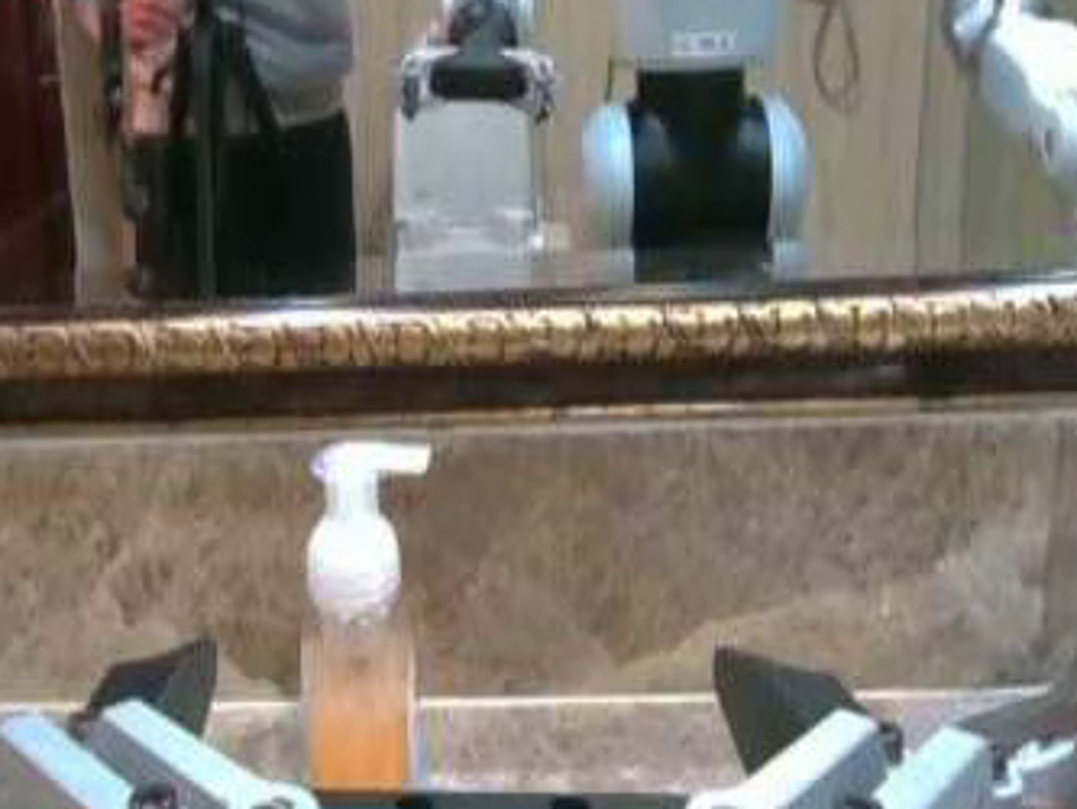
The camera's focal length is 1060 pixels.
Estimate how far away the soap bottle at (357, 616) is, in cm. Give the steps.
Physical size ≈ 4.2 cm
Edges: (309, 615), (410, 619)
Apparent size = √((410 - 309)² + (619 - 615)²) = 101 px
Depth = focal length × physical size / apparent size = 1060 × 4.2 / 101 = 44.1 cm
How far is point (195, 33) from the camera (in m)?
1.46
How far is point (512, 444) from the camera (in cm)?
53.4
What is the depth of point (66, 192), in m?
1.84
